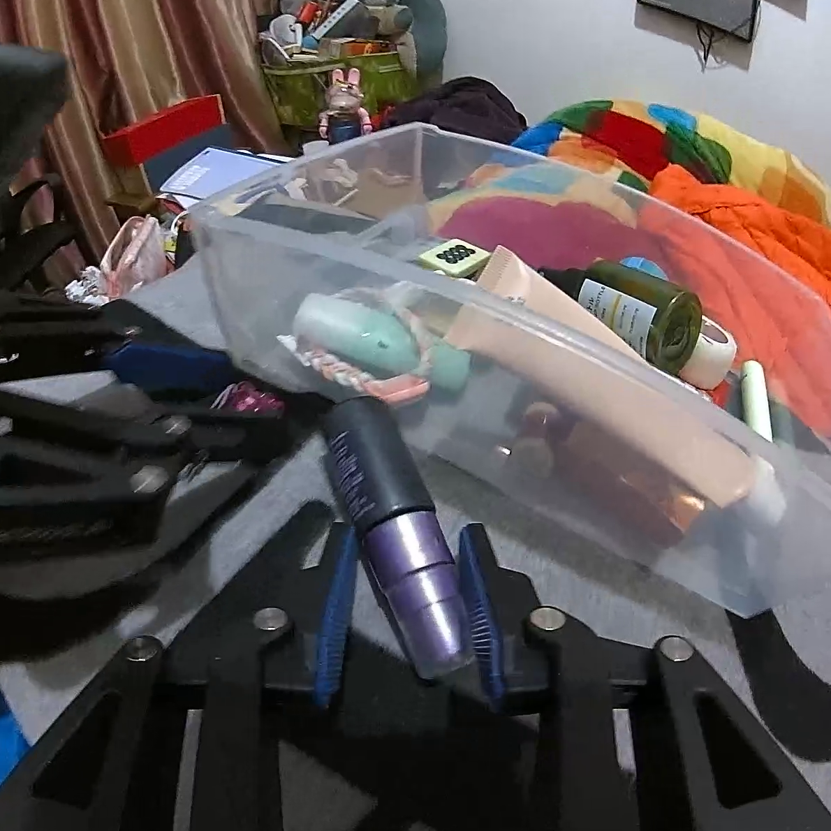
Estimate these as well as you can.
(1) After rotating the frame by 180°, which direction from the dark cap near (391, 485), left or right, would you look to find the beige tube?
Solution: left
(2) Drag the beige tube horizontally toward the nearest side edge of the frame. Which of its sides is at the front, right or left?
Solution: right
